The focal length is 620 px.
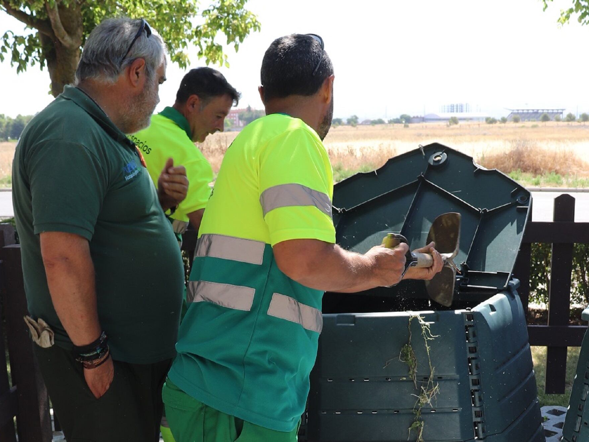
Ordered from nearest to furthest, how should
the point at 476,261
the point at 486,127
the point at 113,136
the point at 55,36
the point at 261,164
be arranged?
1. the point at 261,164
2. the point at 113,136
3. the point at 476,261
4. the point at 55,36
5. the point at 486,127

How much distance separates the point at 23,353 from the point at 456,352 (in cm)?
224

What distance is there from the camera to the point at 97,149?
1.91m

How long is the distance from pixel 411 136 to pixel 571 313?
49821 mm

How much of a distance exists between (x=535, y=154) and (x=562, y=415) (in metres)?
23.9

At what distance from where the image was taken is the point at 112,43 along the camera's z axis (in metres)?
2.02

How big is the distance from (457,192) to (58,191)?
1.98m

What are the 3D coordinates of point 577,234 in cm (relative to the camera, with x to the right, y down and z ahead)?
(190, 9, 413)

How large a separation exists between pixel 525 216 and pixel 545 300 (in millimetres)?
3069

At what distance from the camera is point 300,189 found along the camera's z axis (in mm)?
1581

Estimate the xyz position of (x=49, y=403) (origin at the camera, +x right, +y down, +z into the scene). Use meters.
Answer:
(-1.47, 1.10, 3.77)

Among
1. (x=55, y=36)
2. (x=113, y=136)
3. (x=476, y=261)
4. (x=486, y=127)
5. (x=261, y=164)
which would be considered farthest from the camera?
(x=486, y=127)

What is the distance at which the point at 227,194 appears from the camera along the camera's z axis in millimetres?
1744

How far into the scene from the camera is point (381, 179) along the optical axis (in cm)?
333

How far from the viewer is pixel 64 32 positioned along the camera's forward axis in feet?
22.0

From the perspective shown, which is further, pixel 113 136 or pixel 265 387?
pixel 113 136

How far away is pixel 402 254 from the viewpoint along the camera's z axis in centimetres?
187

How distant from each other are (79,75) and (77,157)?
0.39m

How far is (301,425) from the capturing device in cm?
237

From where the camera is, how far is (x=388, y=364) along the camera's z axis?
7.31ft

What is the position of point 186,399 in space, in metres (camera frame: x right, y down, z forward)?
(-0.31, 0.51, 1.76)

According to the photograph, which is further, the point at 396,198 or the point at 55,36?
the point at 55,36

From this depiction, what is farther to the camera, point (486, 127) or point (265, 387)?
point (486, 127)
